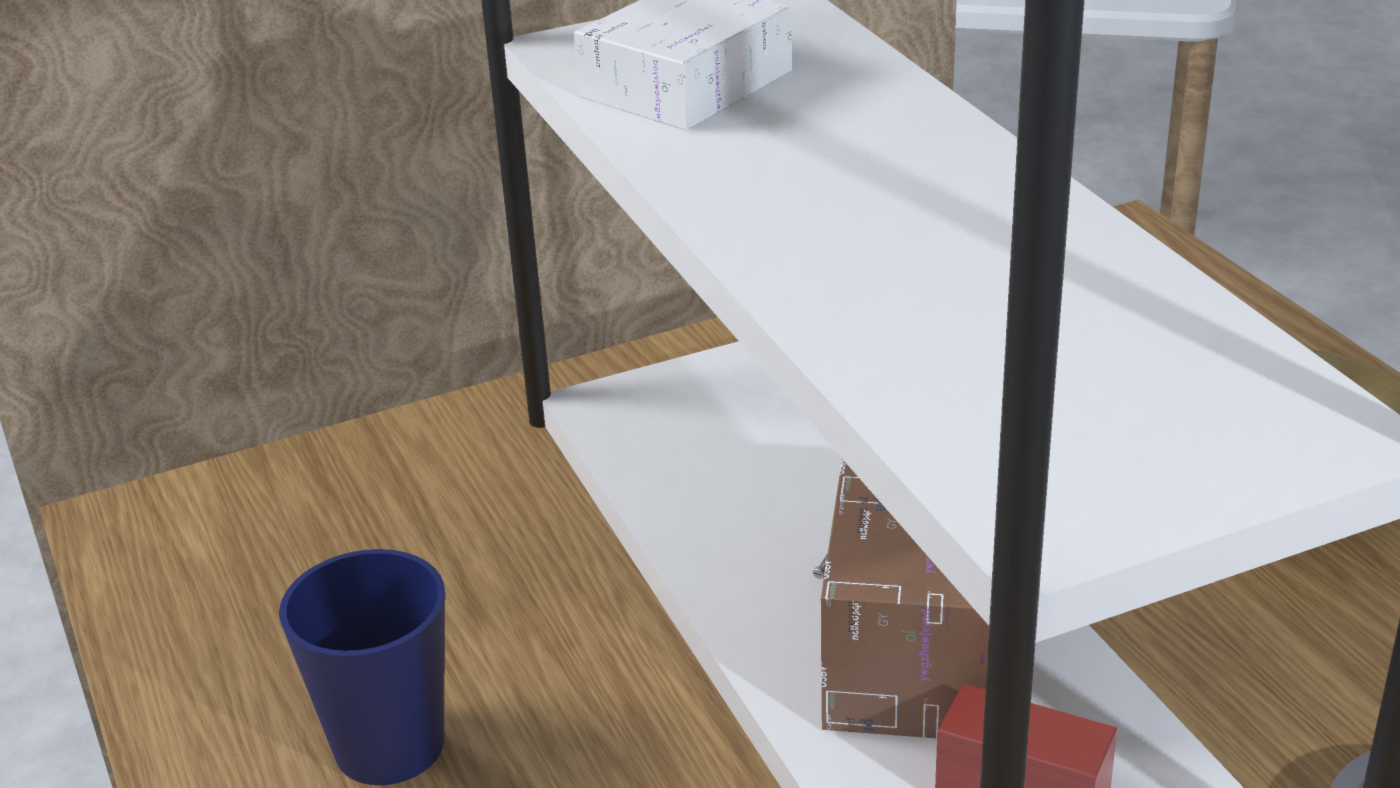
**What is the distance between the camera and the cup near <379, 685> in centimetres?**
around 75.4cm

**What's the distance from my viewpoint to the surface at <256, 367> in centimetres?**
around 127.6cm

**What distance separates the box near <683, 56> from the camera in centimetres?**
around 79.1cm

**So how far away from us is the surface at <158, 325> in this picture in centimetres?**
around 122.9cm

